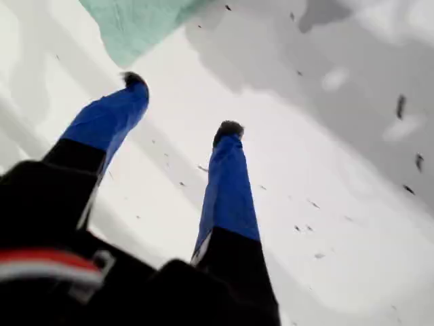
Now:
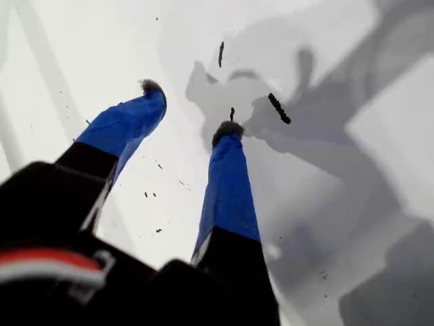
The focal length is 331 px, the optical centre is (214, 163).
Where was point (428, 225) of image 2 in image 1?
out of view
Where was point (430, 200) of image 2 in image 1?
out of view
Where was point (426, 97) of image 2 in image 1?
out of view
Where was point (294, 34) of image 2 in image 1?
out of view
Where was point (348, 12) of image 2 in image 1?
out of view
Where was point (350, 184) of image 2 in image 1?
out of view
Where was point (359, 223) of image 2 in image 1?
out of view
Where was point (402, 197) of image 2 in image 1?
out of view
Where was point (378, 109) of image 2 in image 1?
out of view
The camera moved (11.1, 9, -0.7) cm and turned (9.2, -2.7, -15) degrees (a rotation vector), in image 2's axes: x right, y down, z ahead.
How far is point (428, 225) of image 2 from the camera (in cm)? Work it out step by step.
Match in image 1: out of view, so can't triangulate
Depth by eye ~ 13.3 cm
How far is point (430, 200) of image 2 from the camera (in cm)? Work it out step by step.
Match in image 1: out of view, so can't triangulate
Depth by eye ~ 12.9 cm
